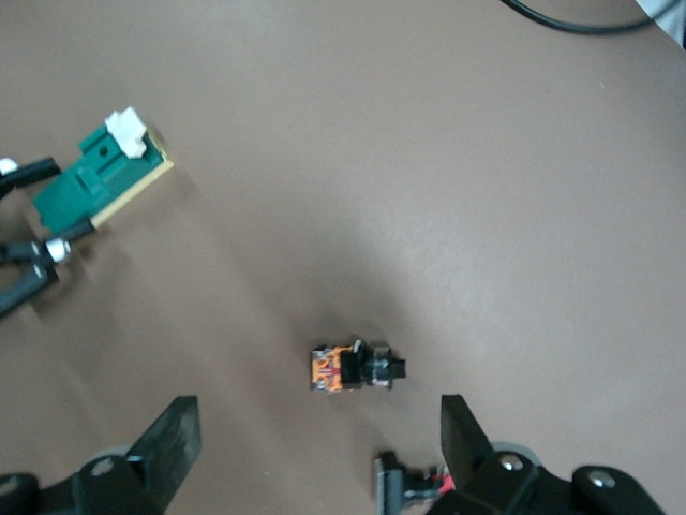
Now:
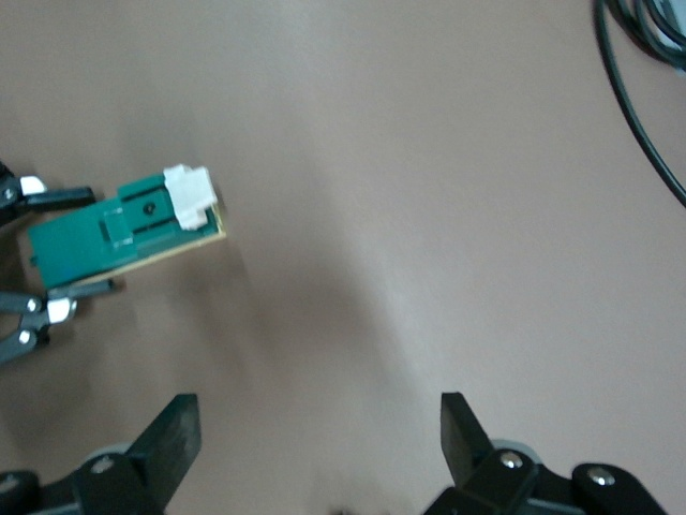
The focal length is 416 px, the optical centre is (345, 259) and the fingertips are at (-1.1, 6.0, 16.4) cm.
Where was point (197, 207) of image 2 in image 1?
[134, 138]
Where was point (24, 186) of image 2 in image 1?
[2, 167]
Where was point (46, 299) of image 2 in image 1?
[44, 242]
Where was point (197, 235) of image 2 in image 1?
[148, 165]
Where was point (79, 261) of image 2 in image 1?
[72, 211]
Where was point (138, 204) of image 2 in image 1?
[95, 151]
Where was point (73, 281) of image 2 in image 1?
[71, 228]
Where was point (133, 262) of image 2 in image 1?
[110, 202]
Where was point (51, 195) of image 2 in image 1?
[23, 169]
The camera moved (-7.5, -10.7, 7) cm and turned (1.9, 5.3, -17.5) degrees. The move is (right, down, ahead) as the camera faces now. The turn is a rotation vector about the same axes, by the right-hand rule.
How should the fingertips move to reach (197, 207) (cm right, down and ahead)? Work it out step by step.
In image 1: (134, 138)
Lens distortion: small
Without the rotation = (134, 138) rotated by (-1.9, -5.3, 17.5) degrees = (134, 82)
Disparity in y = 82 - 207 = -125 px
Pixels from centre = 82 - 259 = -177 px
Depth = (focal length * move down - pixels from centre * move ahead) / disparity = (416 * (-10.7) - (-177) * 7) / (-125) = (-4451.2 - (-1239)) / (-125) = -3212.2 / (-125) = 25.7 cm
Right of the camera = (x - centre x) * depth / focal length = (197 - 345) * 25.7 / 416 = -9.1 cm
Down from the camera = (y - centre y) * depth / focal length = (207 - 259) * 25.7 / 416 = -3.2 cm
From the fingertips = (right, down, depth) - fingertips = (-9.1, -3.2, 25.7) - (-1.1, 6.0, 16.4) = (-8.0, -9.2, 9.3) cm
If I closed now, would that point be between the fingertips? no
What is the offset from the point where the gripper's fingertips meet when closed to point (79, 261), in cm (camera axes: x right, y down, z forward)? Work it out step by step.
In image 1: (72, 211)
Lens distortion: small
Without the rotation = (72, 211) rotated by (-1.9, -5.3, 17.5) degrees = (43, 131)
Disparity in y = 131 - 261 = -130 px
Pixels from centre = 131 - 259 = -128 px
Depth = (focal length * move down - pixels from centre * move ahead) / disparity = (416 * (-10.7) - (-128) * 7) / (-130) = (-4451.2 - (-896)) / (-130) = -3555.2 / (-130) = 27.3 cm
Right of the camera ≈ -17.7 cm
Down from the camera ≈ 0.1 cm
From the fingertips = (right, down, depth) - fingertips = (-17.7, 0.1, 27.3) - (-1.1, 6.0, 16.4) = (-16.6, -5.9, 10.9) cm
If I closed now, would that point be between the fingertips? no
